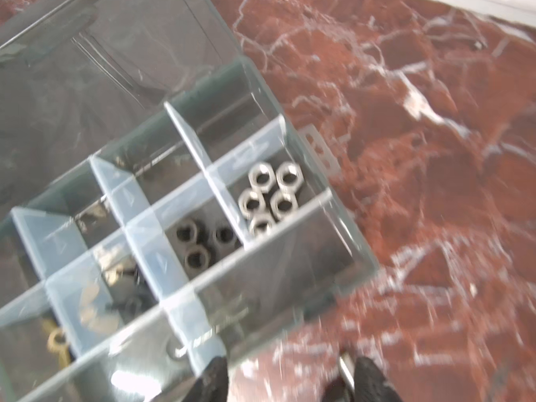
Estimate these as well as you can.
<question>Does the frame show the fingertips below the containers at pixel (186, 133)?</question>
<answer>Yes.</answer>
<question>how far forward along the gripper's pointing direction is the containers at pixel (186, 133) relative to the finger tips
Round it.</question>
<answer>Close to 0.16 meters.</answer>
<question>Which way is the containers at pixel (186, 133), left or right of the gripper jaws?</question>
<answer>Left, as far as I can tell.</answer>
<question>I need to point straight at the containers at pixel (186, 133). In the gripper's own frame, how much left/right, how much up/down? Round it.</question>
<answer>You'd move 0.08 meters left and 0.05 meters up.</answer>
